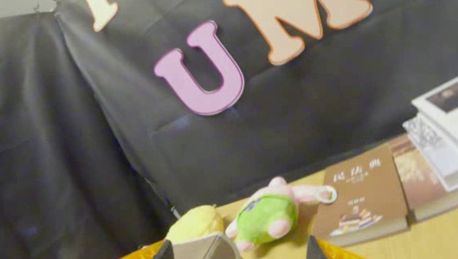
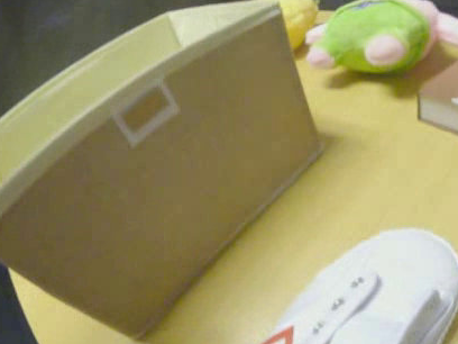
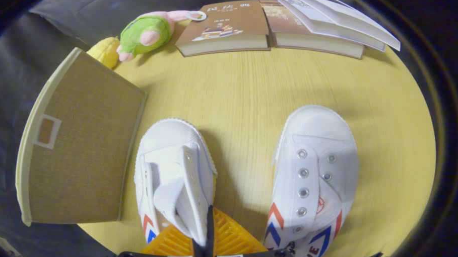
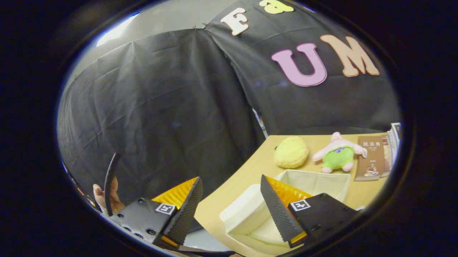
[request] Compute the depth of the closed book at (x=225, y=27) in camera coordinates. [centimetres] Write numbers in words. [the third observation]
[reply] twenty-six centimetres
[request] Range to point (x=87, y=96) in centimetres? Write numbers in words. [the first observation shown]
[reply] one hundred twelve centimetres
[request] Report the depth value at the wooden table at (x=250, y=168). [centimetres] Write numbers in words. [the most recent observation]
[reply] sixty-six centimetres
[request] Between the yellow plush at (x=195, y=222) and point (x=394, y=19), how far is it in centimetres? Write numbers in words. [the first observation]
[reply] eighty-five centimetres
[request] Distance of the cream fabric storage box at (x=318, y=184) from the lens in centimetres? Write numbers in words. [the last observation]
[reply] twenty-four centimetres
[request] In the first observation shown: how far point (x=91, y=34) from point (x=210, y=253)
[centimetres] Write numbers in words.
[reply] one hundred twenty-two centimetres
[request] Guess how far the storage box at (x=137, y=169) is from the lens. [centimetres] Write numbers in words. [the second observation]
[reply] twenty-four centimetres
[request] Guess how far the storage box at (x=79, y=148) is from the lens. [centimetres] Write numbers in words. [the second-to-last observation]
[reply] fourteen centimetres
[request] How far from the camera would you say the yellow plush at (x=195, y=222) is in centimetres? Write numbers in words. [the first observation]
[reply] sixty-four centimetres
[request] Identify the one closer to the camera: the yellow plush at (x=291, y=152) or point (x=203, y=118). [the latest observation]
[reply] the yellow plush at (x=291, y=152)
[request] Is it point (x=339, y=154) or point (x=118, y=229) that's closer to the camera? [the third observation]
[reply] point (x=339, y=154)
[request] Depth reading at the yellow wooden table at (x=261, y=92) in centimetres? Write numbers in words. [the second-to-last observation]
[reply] twenty-three centimetres
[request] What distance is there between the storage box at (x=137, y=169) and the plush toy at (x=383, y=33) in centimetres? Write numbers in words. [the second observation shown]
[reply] thirty-one centimetres
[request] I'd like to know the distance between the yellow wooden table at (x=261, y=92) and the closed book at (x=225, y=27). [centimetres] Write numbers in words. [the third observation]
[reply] seventeen centimetres
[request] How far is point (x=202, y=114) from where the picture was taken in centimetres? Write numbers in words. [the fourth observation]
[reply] seventy-two centimetres
